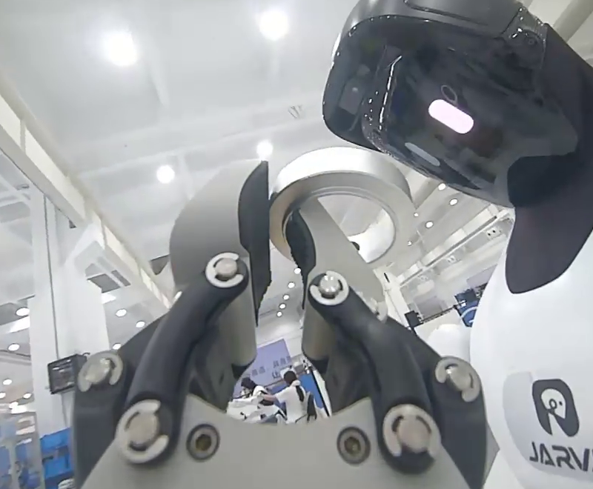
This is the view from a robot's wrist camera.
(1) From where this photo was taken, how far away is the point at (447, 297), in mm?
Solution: Roughly 8521 mm from the viewpoint.
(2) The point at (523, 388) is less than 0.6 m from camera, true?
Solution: yes
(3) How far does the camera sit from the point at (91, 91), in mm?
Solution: Around 4568 mm.
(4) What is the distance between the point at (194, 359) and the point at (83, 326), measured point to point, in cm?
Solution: My estimate is 721.9 cm.
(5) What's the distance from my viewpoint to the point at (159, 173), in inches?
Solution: The point at (159, 173) sits about 246.8 in away.
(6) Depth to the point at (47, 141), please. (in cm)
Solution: The point at (47, 141) sits about 497.1 cm away.
